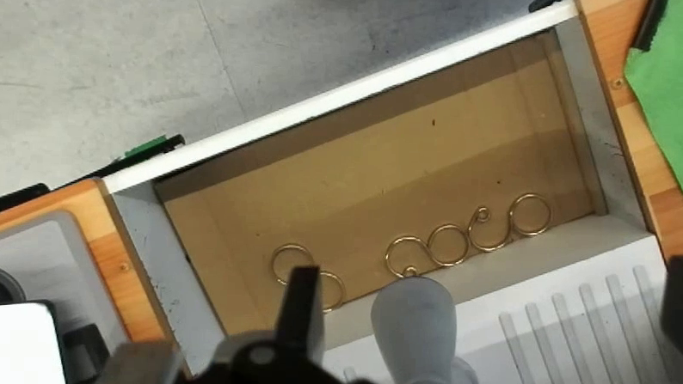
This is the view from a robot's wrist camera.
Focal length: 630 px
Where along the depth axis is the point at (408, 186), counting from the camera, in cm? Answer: 50.1
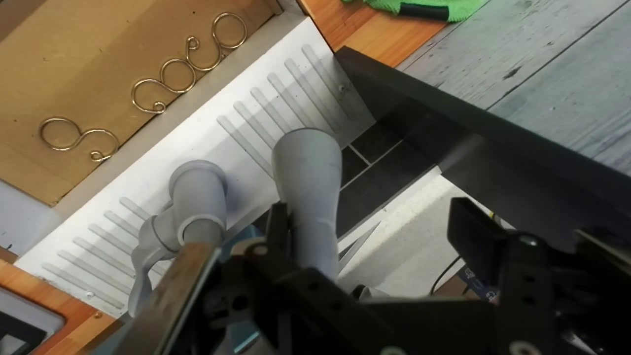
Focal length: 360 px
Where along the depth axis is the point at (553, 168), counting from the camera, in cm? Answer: 13.7
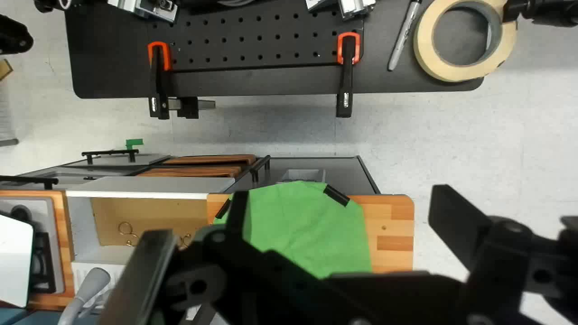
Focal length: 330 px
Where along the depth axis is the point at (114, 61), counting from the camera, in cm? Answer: 52.9
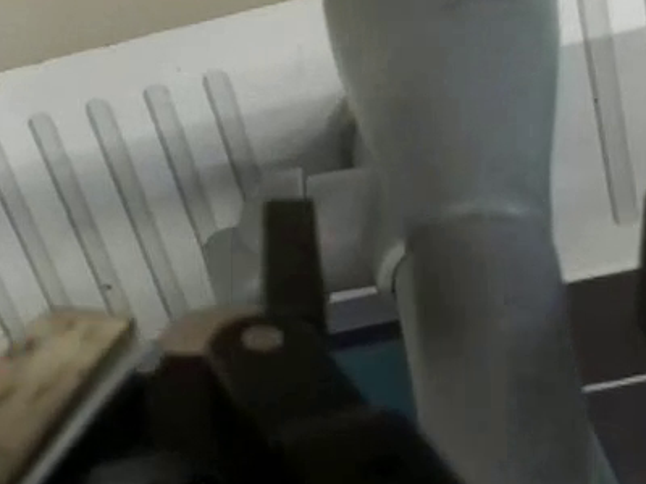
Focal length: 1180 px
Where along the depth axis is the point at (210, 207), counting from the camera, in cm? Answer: 37.5
